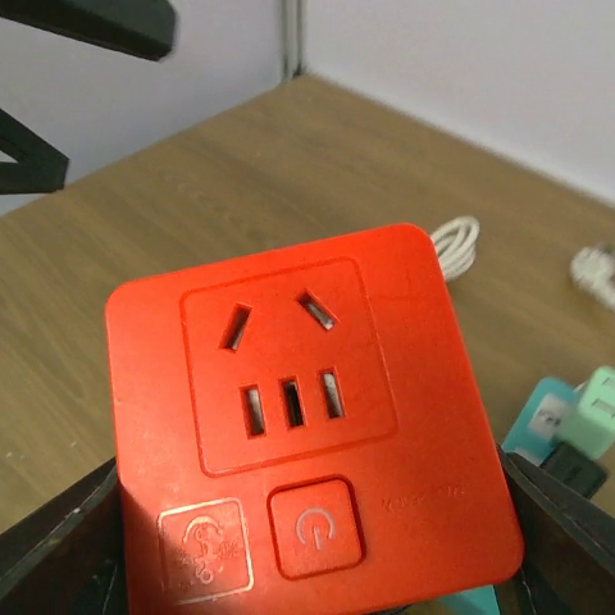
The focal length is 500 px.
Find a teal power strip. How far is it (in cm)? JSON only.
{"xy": [529, 438], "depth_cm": 31.1}
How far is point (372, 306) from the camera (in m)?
0.08
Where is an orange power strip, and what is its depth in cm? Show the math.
Pixel: (310, 467)
Edges: (120, 473), (478, 398)
Apparent span = sqrt((478 - 120)**2 + (473 - 398)**2) = 366 px
True span ~ 5.8 cm
Distance = focal length * true span / apparent span = 500 * 5.8 / 366 = 7.9 cm
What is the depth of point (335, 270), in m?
0.09
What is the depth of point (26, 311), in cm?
41.4
